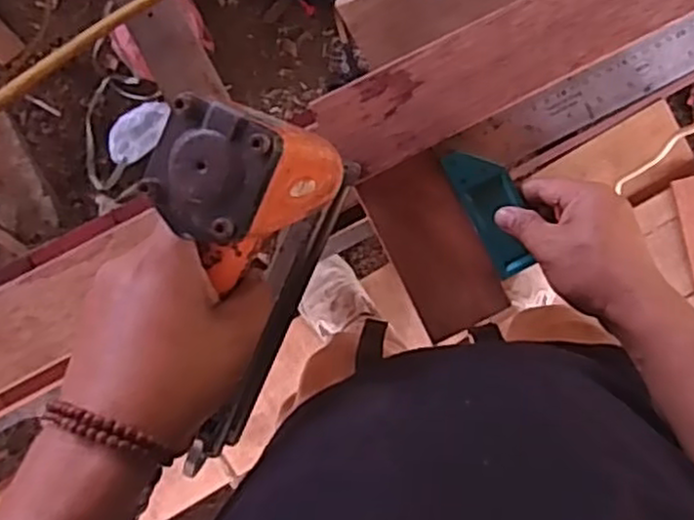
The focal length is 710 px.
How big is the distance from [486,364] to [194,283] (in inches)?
5.76

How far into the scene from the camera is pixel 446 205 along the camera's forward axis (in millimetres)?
505

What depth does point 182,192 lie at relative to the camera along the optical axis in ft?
1.127

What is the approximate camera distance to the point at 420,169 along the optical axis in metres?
0.503

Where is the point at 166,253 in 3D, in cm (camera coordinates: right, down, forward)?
(-8.2, -0.5, 36.1)

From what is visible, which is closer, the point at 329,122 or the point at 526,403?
the point at 526,403

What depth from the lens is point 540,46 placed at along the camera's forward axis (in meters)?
0.474

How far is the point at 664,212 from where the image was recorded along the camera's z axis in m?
1.173

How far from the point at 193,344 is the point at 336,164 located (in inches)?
4.85

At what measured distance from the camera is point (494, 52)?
47.6 centimetres

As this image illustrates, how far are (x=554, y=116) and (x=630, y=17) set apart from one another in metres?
0.089

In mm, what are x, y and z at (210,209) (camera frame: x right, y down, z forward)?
(-59, -25, 339)

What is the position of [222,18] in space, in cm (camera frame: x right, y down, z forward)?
(-33.3, -67.4, 199.6)

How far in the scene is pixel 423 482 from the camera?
0.902 ft

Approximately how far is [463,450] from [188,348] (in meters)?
0.136

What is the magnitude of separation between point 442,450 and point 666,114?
1.078 metres

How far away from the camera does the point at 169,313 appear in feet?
1.156

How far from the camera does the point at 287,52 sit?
1.999 meters

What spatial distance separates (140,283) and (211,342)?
43 mm
